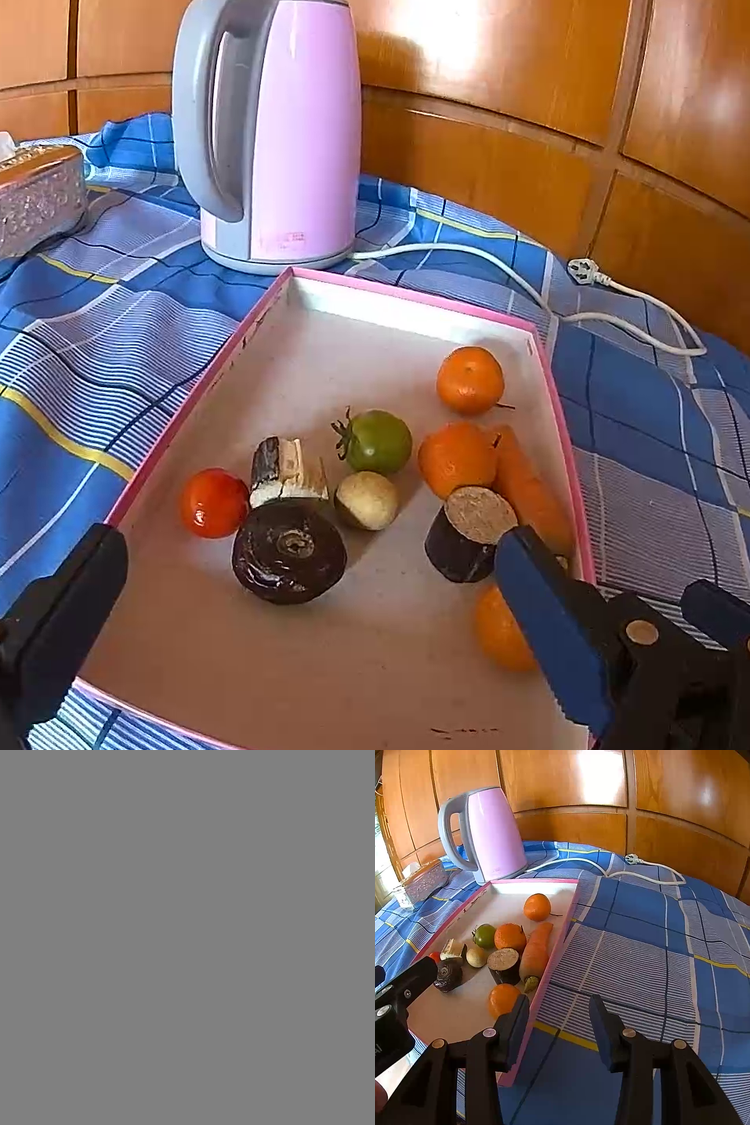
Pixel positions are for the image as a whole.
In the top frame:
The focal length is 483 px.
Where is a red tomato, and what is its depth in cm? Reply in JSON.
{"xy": [215, 502], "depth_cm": 18.6}
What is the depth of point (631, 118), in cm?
37.6
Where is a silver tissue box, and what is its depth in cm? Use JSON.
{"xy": [1, 210], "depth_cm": 35.3}
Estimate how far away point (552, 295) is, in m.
0.443
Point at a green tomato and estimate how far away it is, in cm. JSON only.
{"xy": [378, 441], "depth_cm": 21.7}
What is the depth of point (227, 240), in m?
0.382
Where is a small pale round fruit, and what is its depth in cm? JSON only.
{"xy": [368, 500], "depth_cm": 19.7}
